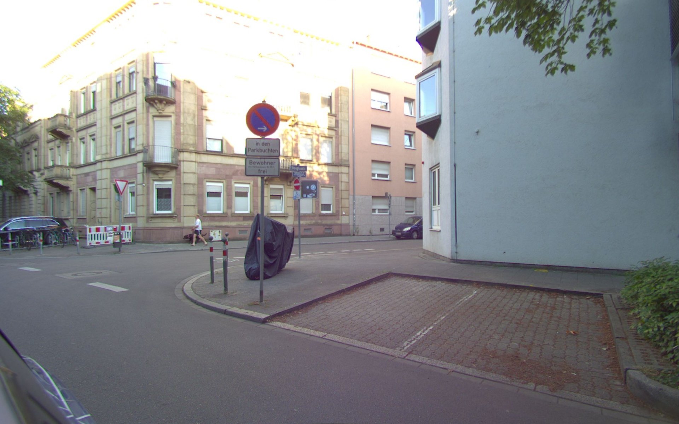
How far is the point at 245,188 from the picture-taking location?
22.1 metres

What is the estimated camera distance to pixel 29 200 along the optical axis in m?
31.3

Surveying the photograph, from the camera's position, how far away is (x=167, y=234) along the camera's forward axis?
64.0 ft

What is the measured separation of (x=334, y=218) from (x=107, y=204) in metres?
14.8

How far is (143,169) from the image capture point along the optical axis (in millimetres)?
19919

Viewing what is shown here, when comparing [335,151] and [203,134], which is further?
[335,151]

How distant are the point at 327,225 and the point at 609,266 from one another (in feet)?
60.1

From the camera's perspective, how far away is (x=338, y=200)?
1012 inches

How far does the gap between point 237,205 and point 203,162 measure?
10.6 feet

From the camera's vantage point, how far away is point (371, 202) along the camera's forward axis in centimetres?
2716

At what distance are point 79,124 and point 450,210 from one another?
89.2 ft

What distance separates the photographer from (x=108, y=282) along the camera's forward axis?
821 cm

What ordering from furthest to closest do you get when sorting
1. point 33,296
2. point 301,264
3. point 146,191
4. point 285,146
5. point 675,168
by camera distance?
point 285,146 → point 146,191 → point 301,264 → point 675,168 → point 33,296

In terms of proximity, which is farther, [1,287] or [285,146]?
[285,146]

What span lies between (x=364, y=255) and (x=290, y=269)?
464cm

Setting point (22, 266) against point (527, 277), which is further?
point (22, 266)

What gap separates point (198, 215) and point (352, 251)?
8769 mm

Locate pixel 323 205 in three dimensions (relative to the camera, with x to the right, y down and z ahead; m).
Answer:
(-0.79, -0.39, 25.15)

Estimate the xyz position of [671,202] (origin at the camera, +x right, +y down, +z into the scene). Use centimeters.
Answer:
(707, -16, 740)

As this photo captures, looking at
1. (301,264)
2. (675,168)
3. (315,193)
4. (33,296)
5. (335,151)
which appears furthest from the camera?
(335,151)

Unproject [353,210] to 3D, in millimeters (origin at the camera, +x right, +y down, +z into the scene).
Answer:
(1443, -3, 26195)

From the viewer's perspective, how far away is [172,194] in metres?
19.8

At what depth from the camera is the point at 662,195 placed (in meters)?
7.48
